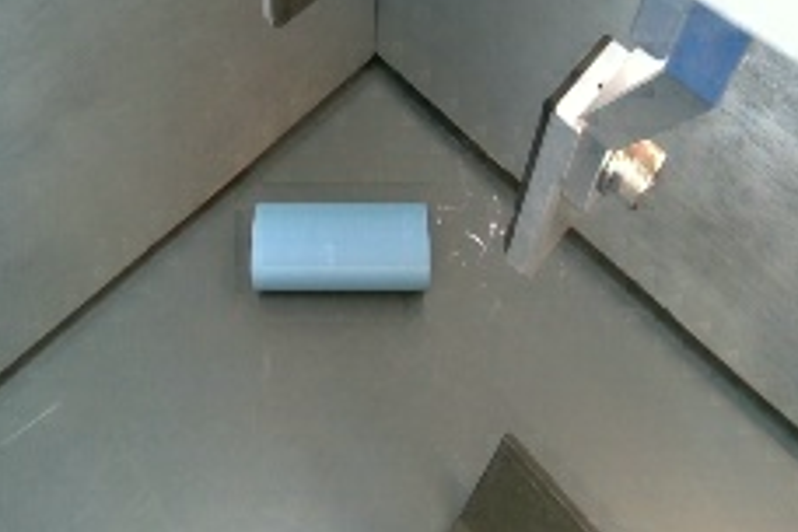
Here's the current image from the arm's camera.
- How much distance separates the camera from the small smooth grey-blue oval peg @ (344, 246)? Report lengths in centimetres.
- Around 30.7 cm
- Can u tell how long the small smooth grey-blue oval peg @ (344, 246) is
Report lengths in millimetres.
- Around 100 mm
